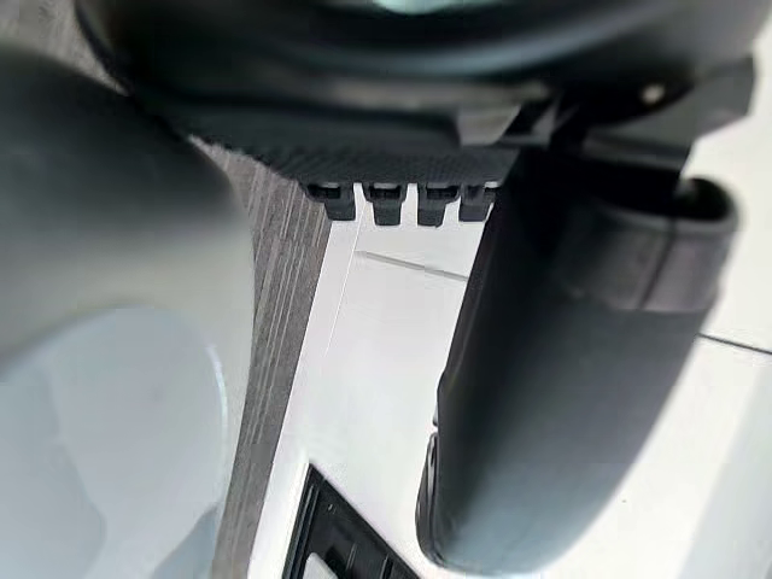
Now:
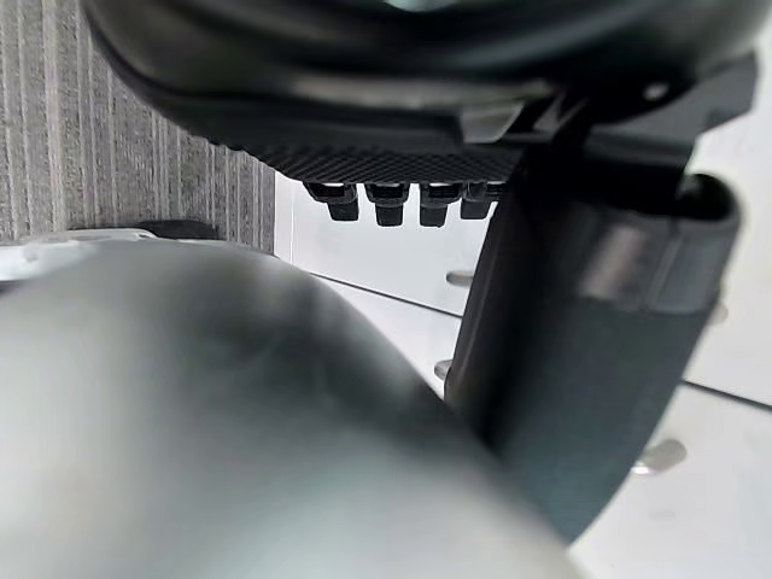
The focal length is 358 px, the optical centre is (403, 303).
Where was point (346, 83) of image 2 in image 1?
on the gripper
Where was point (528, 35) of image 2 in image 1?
on the gripper
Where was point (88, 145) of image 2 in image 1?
hidden
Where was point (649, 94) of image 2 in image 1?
on the gripper
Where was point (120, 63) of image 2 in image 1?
on the gripper
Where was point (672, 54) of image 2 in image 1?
on the gripper
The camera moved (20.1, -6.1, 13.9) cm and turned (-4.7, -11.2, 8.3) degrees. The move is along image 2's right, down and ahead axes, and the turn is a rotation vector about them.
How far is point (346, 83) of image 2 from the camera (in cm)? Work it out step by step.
Match in image 1: it moves with the camera, so can't triangulate
Depth ≈ 3.9 cm
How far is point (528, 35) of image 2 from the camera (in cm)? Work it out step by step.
Match in image 1: it moves with the camera, so can't triangulate
Depth ≈ 3.5 cm
